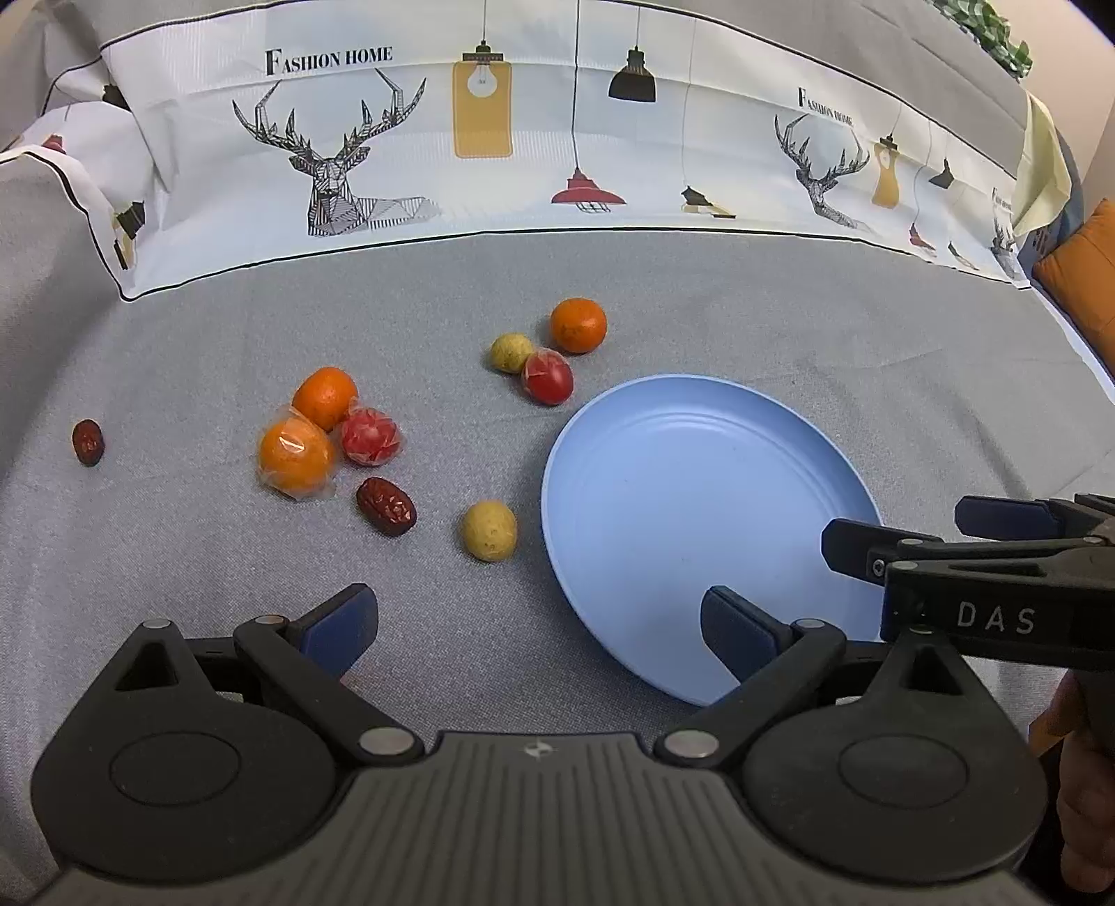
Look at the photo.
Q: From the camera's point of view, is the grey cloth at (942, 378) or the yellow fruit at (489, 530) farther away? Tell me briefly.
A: The grey cloth is further away.
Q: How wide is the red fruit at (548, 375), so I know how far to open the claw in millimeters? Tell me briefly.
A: I'd estimate 34 millimeters.
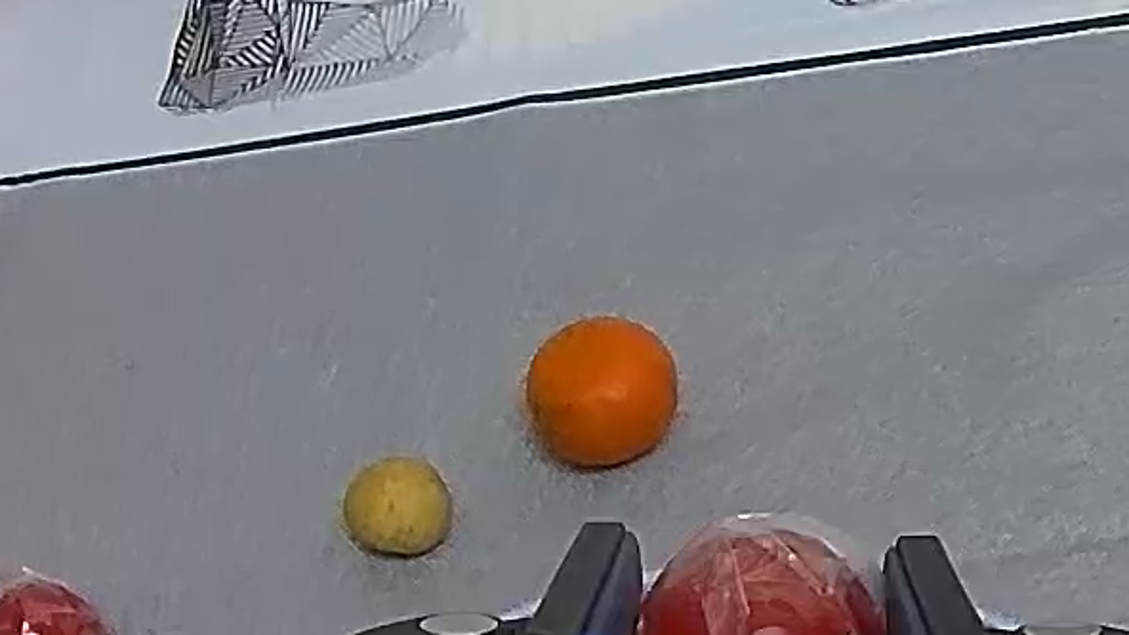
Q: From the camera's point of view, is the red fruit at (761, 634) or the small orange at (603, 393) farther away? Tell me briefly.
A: The small orange is further away.
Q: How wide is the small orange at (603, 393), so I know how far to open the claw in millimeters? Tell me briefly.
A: I'd estimate 40 millimeters.
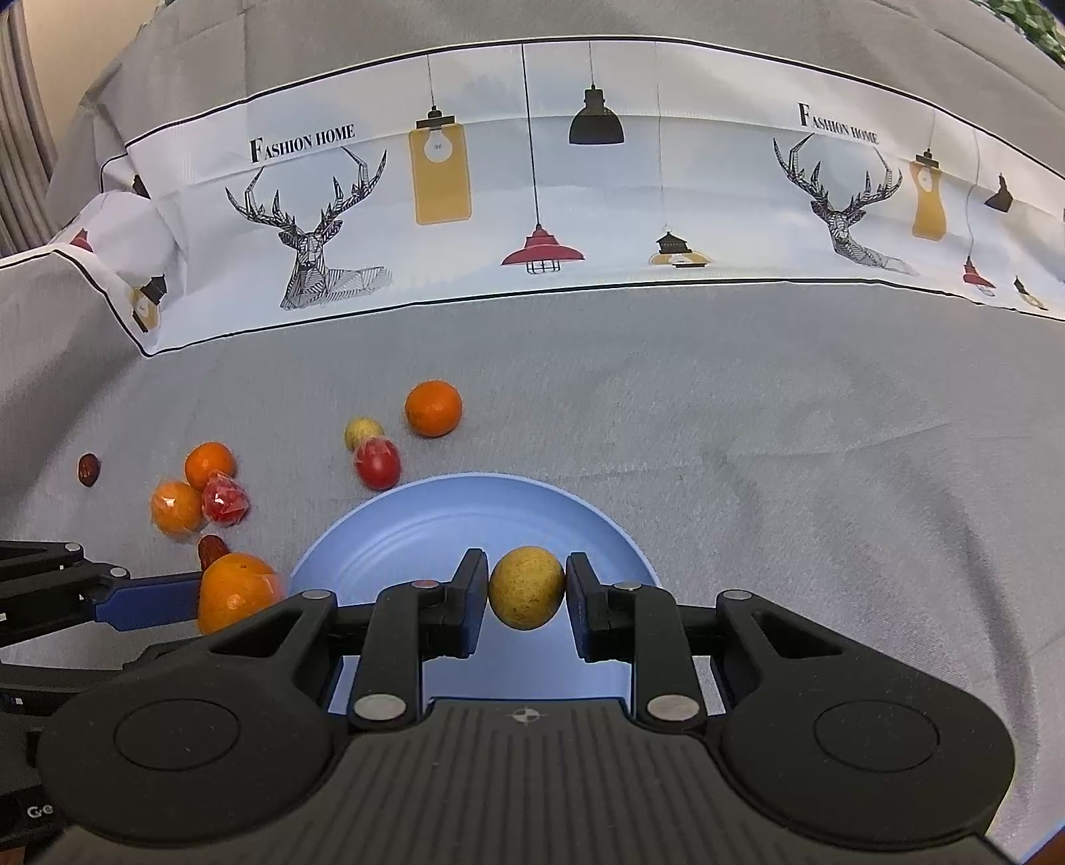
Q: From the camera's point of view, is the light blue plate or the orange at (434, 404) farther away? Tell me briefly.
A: The orange is further away.
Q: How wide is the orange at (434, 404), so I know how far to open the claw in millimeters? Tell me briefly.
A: I'd estimate 38 millimeters.
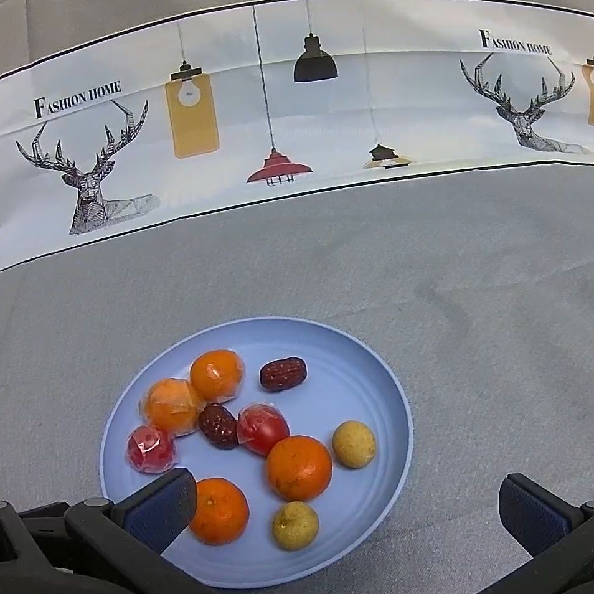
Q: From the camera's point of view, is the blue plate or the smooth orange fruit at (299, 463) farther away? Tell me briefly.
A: The blue plate is further away.
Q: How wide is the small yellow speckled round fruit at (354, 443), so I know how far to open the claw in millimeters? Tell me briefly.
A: I'd estimate 26 millimeters.
